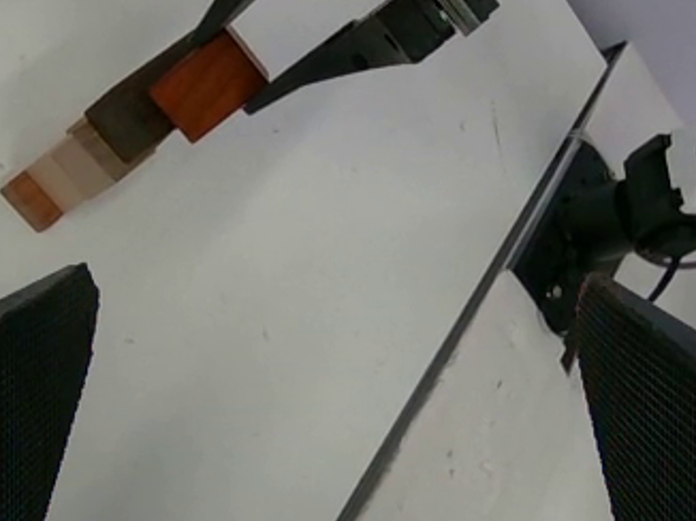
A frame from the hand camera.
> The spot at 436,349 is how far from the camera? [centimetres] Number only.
60.8
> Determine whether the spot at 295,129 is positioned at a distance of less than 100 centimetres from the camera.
Yes.
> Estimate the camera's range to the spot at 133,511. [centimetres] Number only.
43.7
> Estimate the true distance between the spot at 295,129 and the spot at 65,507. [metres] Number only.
0.277
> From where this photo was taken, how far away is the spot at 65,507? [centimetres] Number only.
41.5
